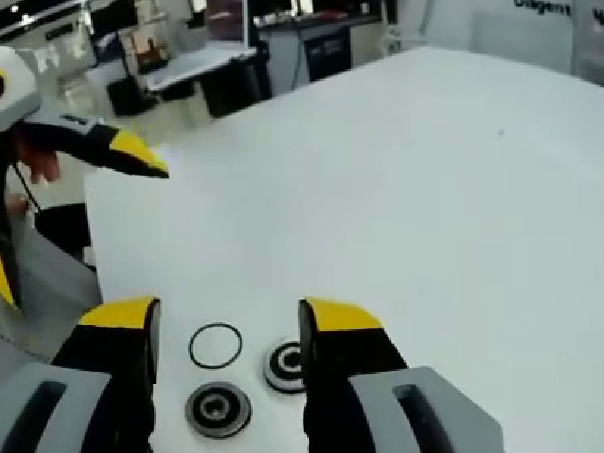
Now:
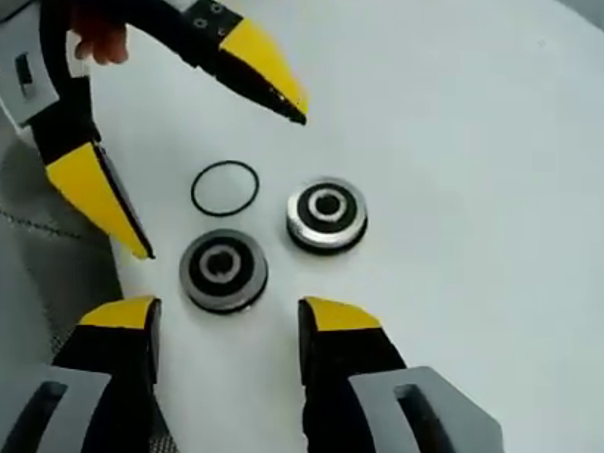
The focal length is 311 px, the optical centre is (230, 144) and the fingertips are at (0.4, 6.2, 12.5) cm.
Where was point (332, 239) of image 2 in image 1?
[299, 382]
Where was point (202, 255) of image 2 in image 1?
[201, 401]
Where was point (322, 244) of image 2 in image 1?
[292, 388]
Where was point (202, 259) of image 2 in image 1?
[201, 404]
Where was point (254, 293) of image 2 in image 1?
[242, 424]
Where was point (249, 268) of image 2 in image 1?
[236, 409]
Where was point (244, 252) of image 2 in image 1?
[232, 398]
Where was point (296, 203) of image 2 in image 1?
[269, 359]
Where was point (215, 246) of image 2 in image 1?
[210, 395]
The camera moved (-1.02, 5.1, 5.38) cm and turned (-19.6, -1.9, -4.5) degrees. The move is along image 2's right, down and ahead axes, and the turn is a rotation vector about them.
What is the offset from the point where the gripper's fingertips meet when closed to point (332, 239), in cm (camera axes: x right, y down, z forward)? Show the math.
Match in image 1: (299, 382)
Lens distortion: too large to triangulate
Depth by eye ≈ 13.9 cm
Right of the camera ≈ 4.9 cm
Down from the camera ≈ 4.6 cm
Offset = (right, down, depth) − fingertips = (4.9, 4.6, 13.9) − (0.4, 6.2, 12.5) = (4.5, -1.6, 1.4) cm
Would closing now pinch that exact spot? maybe
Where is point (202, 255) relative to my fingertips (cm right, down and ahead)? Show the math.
Match in image 1: (201, 401)
Lens distortion: too large to triangulate
Depth by eye ≈ 14.5 cm
Right of the camera ≈ -1.4 cm
Down from the camera ≈ 5.4 cm
Offset = (right, down, depth) − fingertips = (-1.4, 5.4, 14.5) − (0.4, 6.2, 12.5) = (-1.8, -0.8, 2.0) cm
Would closing now pinch that exact spot? no
